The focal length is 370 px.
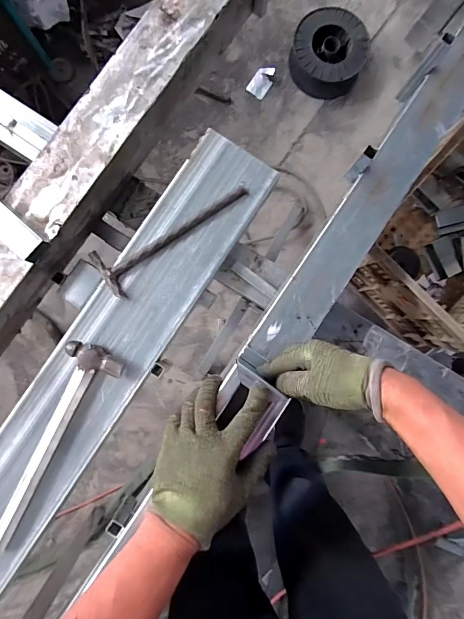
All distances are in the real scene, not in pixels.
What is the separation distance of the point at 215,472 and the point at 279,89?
132.6 cm

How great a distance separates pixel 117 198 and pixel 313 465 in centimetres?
94.3

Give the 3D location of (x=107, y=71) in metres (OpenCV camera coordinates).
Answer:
(-0.194, -0.368, 0.563)

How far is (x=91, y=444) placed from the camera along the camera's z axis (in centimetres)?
59.7

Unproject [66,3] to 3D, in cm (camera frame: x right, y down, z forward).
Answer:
(-51.3, -94.7, 112.1)

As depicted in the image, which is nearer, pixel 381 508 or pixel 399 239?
pixel 399 239

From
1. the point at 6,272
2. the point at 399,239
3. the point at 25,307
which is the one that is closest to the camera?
the point at 6,272

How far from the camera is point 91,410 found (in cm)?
59.7

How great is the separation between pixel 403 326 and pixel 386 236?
235mm

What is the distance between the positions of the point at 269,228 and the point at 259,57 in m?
0.611

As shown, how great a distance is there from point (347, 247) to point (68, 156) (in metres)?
0.453

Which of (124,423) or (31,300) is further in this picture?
(124,423)

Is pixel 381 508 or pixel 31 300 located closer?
pixel 31 300

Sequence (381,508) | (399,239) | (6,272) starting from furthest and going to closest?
(381,508), (399,239), (6,272)

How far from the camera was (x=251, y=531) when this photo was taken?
1.250 metres

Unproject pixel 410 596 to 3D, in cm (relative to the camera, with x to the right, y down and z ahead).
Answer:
(61.6, 98.6, 129.1)

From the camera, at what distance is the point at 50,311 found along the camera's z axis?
129.9 centimetres

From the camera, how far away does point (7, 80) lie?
108.1 centimetres

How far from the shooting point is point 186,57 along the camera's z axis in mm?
573

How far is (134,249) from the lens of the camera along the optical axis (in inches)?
24.02

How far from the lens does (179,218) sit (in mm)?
609

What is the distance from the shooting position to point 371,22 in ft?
4.187

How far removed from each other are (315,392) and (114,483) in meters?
1.059
